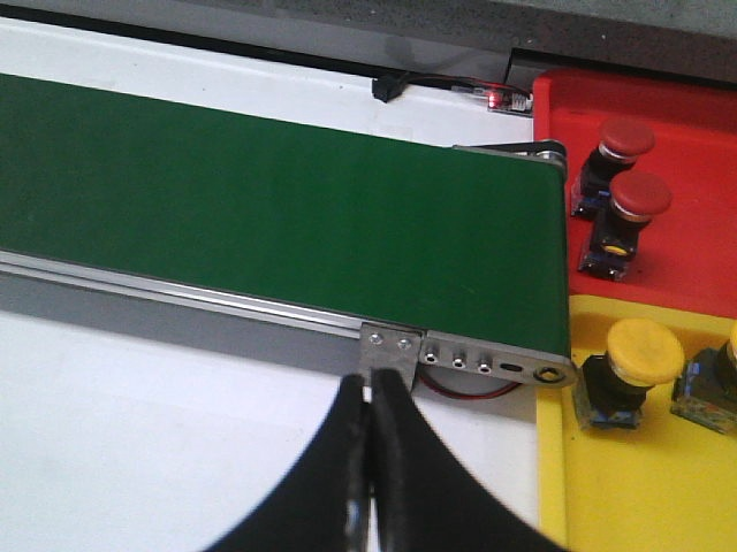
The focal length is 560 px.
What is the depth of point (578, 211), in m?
0.44
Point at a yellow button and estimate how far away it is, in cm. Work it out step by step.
Location: (646, 353)
Edge pixels: (608, 352), (683, 352)
Size in the image = 683 − 608 = 75 px
Physical size ≈ 3.7 cm
Distance from the camera = focal length × physical size / size in the image = 560 × 3.7 / 75 = 27.6 cm
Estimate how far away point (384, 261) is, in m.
0.33
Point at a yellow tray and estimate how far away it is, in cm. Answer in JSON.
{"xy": [651, 488], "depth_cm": 31.8}
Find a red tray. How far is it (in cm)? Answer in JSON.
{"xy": [684, 267], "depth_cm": 42.2}
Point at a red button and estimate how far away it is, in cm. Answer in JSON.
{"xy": [628, 137], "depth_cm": 39.4}
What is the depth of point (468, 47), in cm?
52.2
